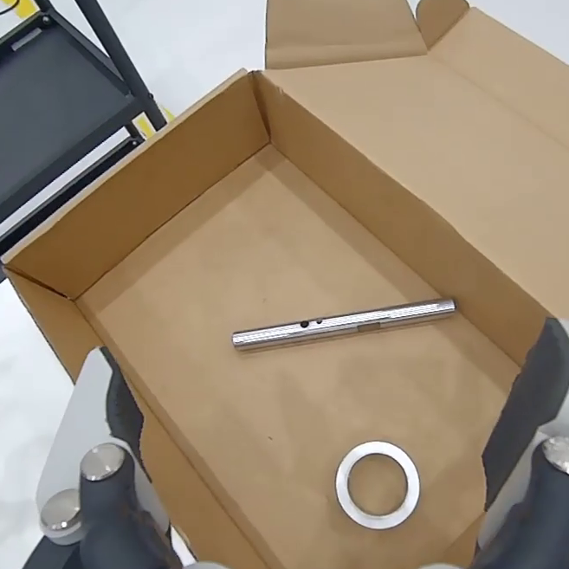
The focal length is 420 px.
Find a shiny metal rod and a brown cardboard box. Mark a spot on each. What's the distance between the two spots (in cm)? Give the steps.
Shiny metal rod: at (319, 327), depth ≈ 28.0 cm
Brown cardboard box: at (396, 159), depth ≈ 26.0 cm
Difference across the image ≈ 11.8 cm
Depth difference = 28.0 − 26.0 = 2.0 cm
Total distance = √(difference across the image² + depth difference²) = √(11.8² + 2.0²) = 12.0 cm
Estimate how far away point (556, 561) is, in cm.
6.3
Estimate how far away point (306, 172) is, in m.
0.327
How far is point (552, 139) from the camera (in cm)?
32.5
